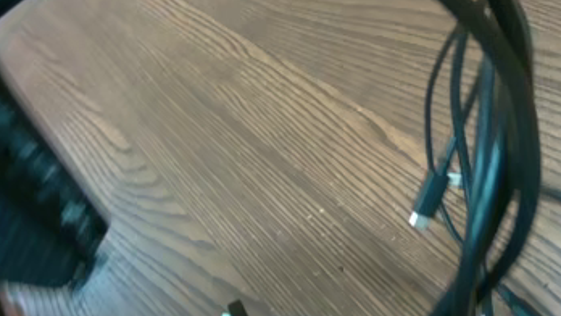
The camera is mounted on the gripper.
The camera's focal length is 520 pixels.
Input: Of the surface at (162, 92) and the surface at (250, 142), which one is farther from the camera?
Output: The surface at (162, 92).
Input: Of the surface at (78, 50) and the surface at (336, 74), which one is farther from the camera?
Output: The surface at (78, 50).
Input: Distance of the surface at (287, 133) from the lens (inches)?
Output: 18in.
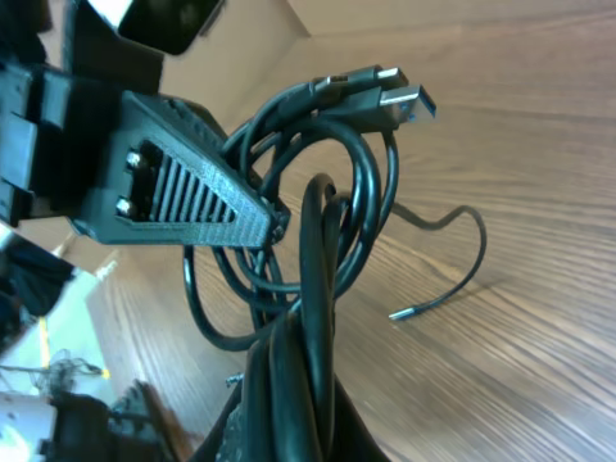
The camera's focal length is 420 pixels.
Input: Of the surface at (447, 136) and the surface at (443, 257), which one is farther from the camera?
Output: The surface at (447, 136).
Input: Of the surface at (385, 96) and the surface at (140, 226), which one is farther from the camera?
Output: The surface at (140, 226).
Input: Distance of the surface at (542, 118) from the lens (inches)?
Output: 18in.
